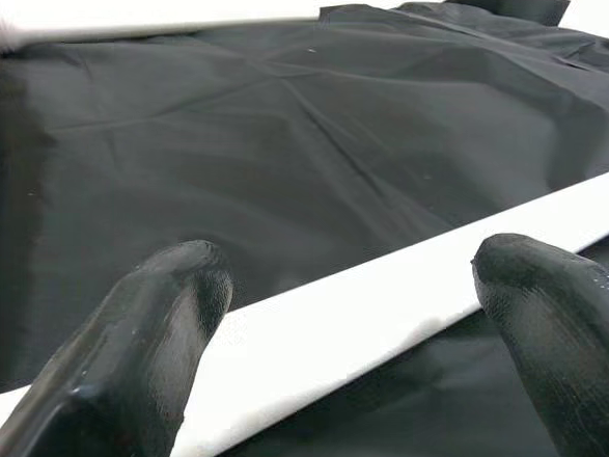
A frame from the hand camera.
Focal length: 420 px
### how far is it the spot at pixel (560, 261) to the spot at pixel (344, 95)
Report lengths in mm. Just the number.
274

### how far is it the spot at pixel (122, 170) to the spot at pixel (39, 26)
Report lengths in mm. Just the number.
355

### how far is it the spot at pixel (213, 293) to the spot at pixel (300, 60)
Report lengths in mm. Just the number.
367

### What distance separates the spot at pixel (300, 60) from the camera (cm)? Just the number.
41.0

